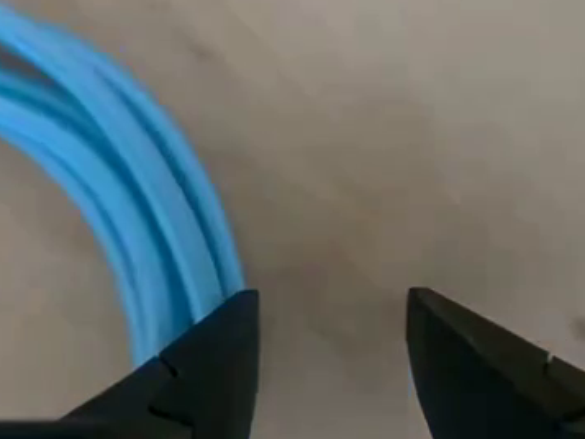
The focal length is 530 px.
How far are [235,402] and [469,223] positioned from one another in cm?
6.3

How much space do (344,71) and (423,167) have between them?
0.085 feet

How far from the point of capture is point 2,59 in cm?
10.9

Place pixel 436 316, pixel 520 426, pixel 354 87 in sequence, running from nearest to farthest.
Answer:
pixel 520 426
pixel 436 316
pixel 354 87

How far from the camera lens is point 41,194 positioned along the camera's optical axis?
0.387 feet

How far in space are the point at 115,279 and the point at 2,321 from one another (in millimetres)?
30

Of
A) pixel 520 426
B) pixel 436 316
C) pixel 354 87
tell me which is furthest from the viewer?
pixel 354 87

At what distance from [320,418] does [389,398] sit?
0.64 inches

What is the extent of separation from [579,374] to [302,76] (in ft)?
0.242

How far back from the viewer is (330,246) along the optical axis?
0.378ft

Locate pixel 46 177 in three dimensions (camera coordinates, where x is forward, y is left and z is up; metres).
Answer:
(0.117, 0.055, 0.009)

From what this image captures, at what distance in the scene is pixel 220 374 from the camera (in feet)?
0.232

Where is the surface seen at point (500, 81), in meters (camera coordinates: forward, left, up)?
(0.108, -0.042, 0.028)

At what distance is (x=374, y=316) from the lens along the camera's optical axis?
0.117 meters

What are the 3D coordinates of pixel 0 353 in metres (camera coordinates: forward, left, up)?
(0.124, 0.070, -0.032)

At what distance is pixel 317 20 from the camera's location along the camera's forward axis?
0.109 metres

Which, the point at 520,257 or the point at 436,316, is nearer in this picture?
the point at 436,316

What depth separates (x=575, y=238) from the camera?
0.111m

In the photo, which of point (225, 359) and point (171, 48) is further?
point (171, 48)

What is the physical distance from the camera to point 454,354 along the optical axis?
0.083 m

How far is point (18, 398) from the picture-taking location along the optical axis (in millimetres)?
125

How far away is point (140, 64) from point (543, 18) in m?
0.083

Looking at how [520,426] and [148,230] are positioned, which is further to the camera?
[148,230]
